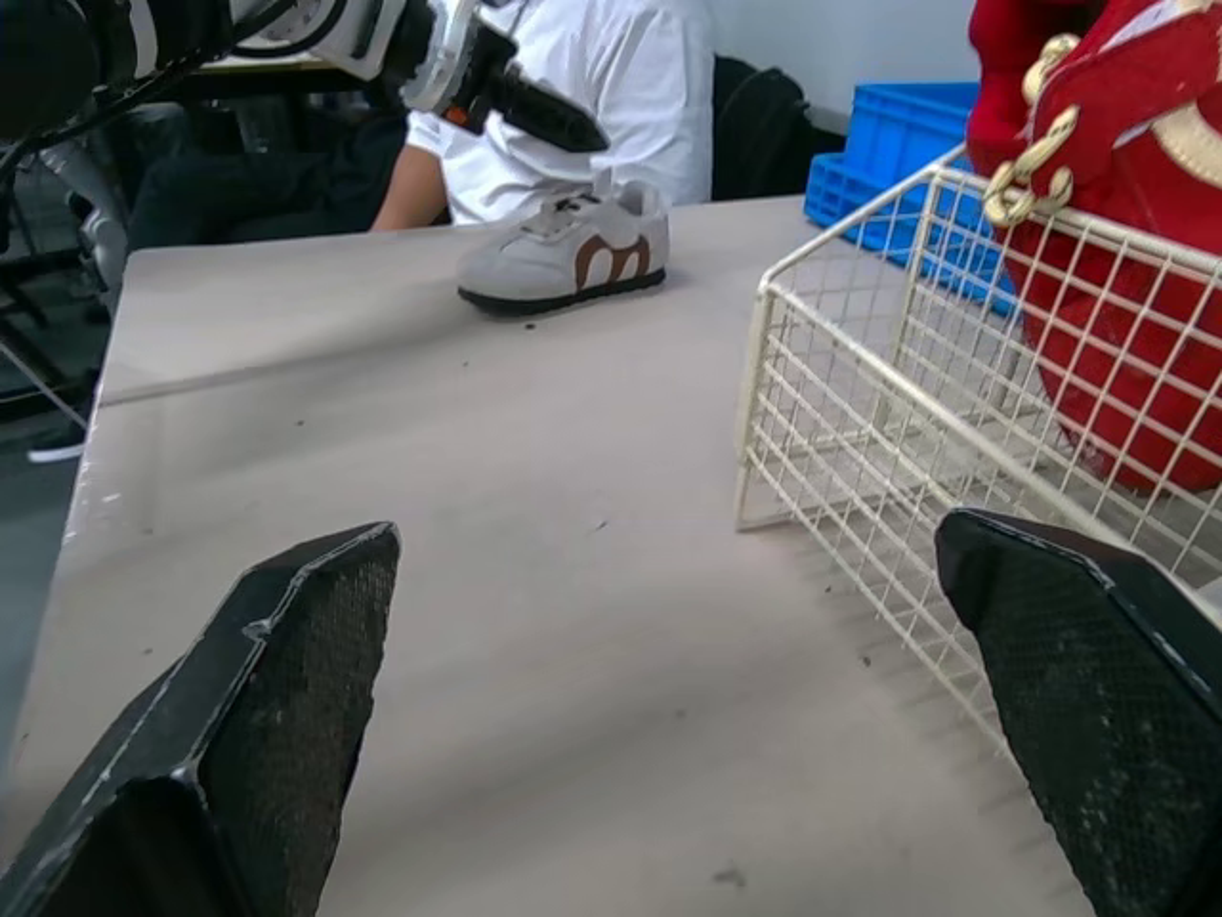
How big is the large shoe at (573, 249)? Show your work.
Physical span ≈ 14.8 cm
Opposite edges: (459, 277), (667, 227)
Span in pixels = √((667 - 459)² + (277 - 227)²) = 214 px
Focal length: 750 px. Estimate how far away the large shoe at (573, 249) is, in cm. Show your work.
Depth = focal length · physical span / span in pixels = 750 · 14.8 / 214 = 51.9 cm
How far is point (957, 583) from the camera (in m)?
0.095
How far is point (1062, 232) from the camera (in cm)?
21.8
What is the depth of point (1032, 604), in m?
0.082
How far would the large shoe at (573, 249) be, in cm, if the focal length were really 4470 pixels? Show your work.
Depth = focal length · physical span / span in pixels = 4470 · 14.8 / 214 = 309.1 cm
